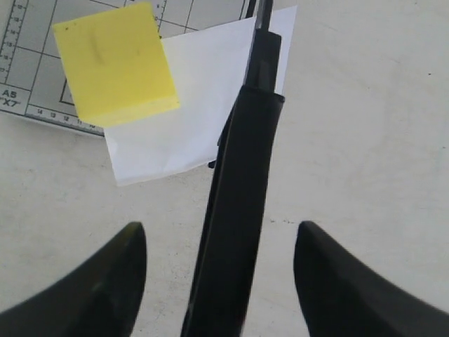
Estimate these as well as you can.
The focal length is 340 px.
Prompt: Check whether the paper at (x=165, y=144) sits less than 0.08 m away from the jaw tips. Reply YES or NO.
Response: NO

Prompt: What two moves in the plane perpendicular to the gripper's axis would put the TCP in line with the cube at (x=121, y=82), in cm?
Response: You'd move 6.1 cm left and 3.8 cm up.

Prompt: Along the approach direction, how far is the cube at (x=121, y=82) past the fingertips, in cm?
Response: 11.4 cm.

